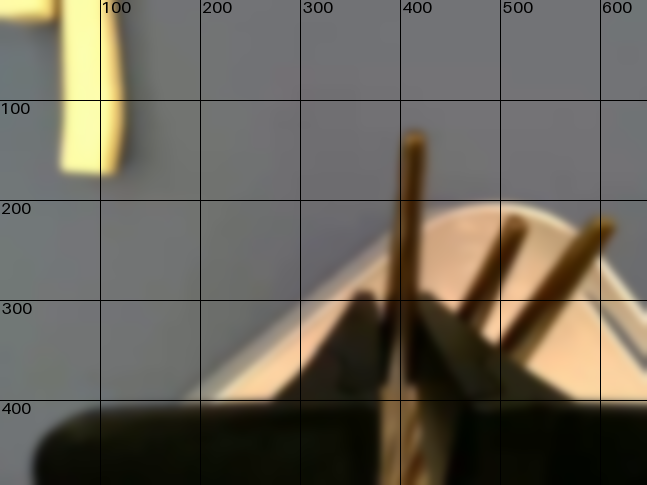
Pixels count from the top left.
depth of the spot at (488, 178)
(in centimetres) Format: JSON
{"estimate_cm": 15.8}
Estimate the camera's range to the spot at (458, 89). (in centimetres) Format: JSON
{"estimate_cm": 15.3}
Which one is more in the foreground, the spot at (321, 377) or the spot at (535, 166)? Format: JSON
{"estimate": "spot at (321, 377)"}
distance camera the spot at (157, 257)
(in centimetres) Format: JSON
{"estimate_cm": 18.7}
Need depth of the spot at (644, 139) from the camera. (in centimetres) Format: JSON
{"estimate_cm": 14.7}
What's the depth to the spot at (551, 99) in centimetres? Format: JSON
{"estimate_cm": 14.9}
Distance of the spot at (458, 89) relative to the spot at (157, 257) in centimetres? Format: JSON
{"estimate_cm": 13.6}
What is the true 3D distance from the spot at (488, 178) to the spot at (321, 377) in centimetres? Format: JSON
{"estimate_cm": 12.0}
